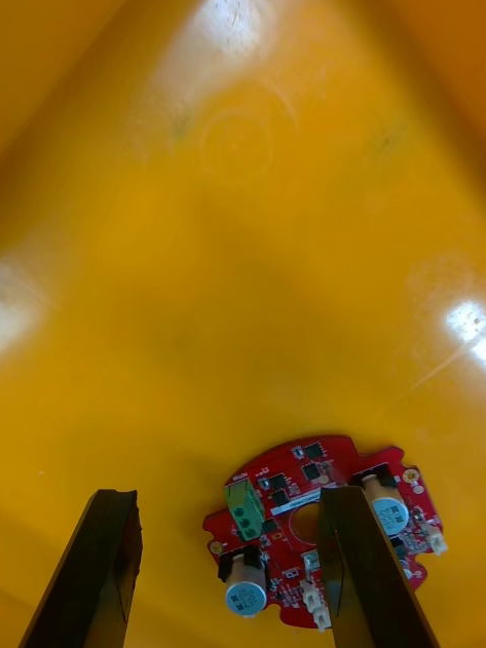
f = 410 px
In this picture, how far from the camera is the board at pixel x=291, y=482? Answer: 160 millimeters.
In this picture, how far from the camera is point x=59, y=332? Answer: 138 millimeters.
In this picture, how far from the camera is point x=299, y=638? Answer: 205 millimeters.
In this picture, how far from the camera is point x=145, y=596? Answer: 189 millimeters.
In this picture, how far from the camera is point x=433, y=26? Answer: 105 millimeters.
